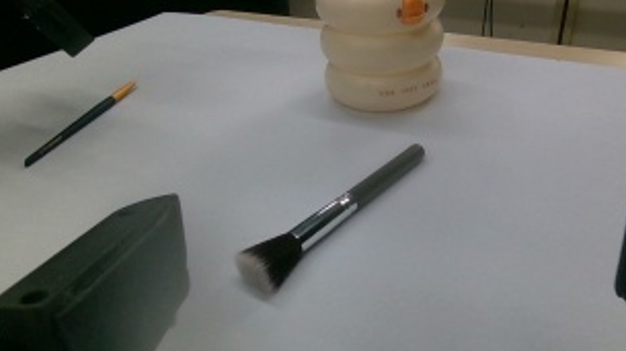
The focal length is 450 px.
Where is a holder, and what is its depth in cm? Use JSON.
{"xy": [382, 35], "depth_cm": 33.2}
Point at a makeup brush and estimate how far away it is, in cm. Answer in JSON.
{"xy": [337, 216], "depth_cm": 25.5}
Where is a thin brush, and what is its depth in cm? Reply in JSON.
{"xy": [81, 124], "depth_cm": 39.0}
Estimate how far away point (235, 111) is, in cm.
39.5
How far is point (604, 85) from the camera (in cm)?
38.5
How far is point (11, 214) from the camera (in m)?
0.29
